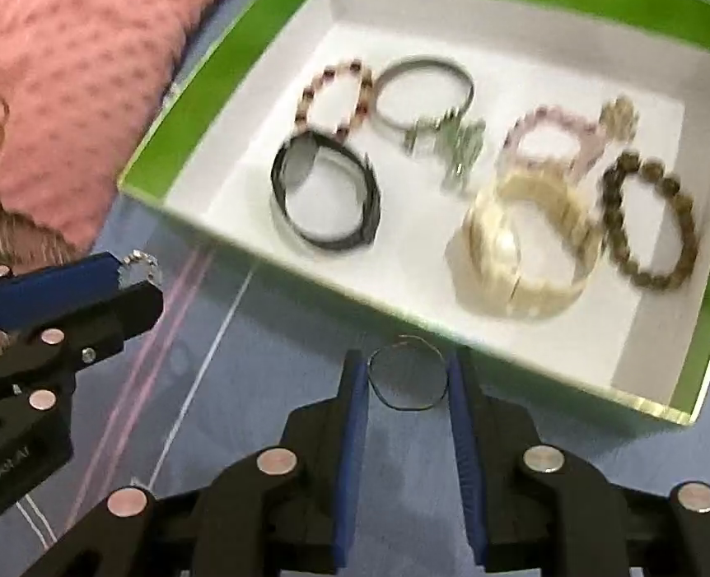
Prompt: how about the point at (x=537, y=376), is it farther than 0.11 m from the camera
Answer yes or no.
Response: yes

Prompt: Tell me how far into the scene the point at (x=439, y=17) sits, measured from the camera.
Response: Around 0.287 m.

Prompt: What is the true 3D distance from the point at (x=537, y=376) to the point at (x=207, y=103)?
Response: The distance is about 0.225 m.

Prompt: Of the point at (x=441, y=74) and the point at (x=495, y=551), which one is farther from the camera?
Response: The point at (x=441, y=74), by depth.

Prompt: Seen from the camera, which is farther off, the point at (x=207, y=103) or the point at (x=368, y=59)?
Response: That would be the point at (x=368, y=59).

Prompt: The point at (x=394, y=147) to the point at (x=495, y=551), how far?
Response: Somewhere around 0.245 m.

